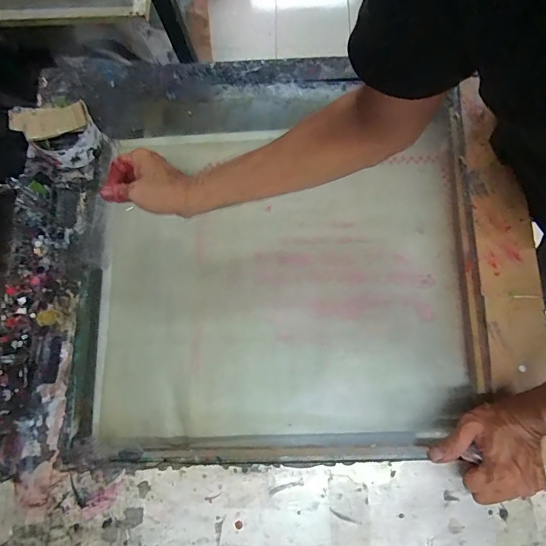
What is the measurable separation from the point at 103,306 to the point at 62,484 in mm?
216

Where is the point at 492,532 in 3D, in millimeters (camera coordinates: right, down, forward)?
(253, 297, 435)

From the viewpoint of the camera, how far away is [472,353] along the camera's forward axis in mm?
487

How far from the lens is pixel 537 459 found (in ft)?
1.353

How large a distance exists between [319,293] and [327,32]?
157.1 centimetres

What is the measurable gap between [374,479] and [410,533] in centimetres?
6.5

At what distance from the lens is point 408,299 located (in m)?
0.519

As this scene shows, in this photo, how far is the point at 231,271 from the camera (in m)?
0.547

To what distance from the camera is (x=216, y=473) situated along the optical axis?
476 mm

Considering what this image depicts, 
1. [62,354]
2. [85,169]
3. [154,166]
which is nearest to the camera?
[154,166]

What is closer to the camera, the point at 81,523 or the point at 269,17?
the point at 81,523

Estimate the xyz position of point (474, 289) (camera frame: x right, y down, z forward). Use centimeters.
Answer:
(26.8, 2.2, 49.7)

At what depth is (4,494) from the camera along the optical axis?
485 mm

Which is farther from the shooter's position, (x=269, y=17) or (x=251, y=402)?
(x=269, y=17)

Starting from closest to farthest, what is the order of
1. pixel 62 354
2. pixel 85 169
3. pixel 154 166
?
pixel 154 166 < pixel 62 354 < pixel 85 169

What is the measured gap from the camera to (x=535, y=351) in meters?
0.469

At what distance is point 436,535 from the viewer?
441 millimetres

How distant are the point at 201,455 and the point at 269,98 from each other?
499 mm

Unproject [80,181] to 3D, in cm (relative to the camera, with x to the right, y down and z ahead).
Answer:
(-27.3, -13.1, 56.9)

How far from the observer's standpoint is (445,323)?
50.6 cm

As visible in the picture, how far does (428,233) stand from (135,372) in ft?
1.494

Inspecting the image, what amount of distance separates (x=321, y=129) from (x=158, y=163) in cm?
20.0

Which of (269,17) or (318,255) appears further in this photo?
(269,17)
